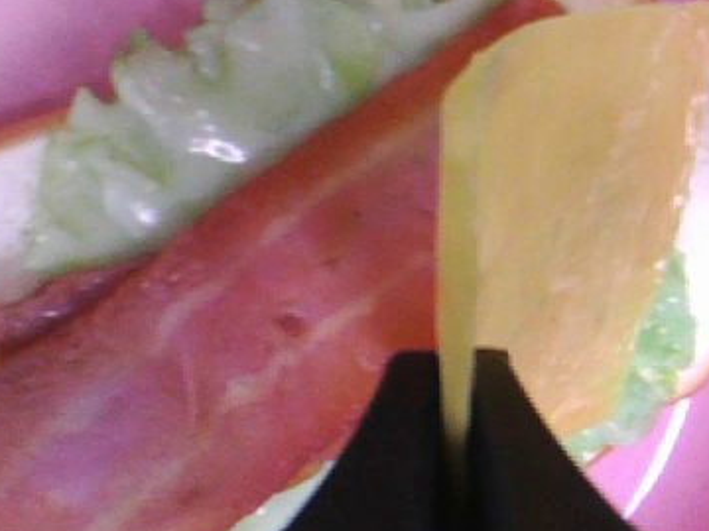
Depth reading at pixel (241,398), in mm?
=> 161 millimetres
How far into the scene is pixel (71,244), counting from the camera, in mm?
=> 154 millimetres
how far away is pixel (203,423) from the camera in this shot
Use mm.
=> 161 millimetres
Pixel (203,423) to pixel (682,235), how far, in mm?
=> 91 millimetres
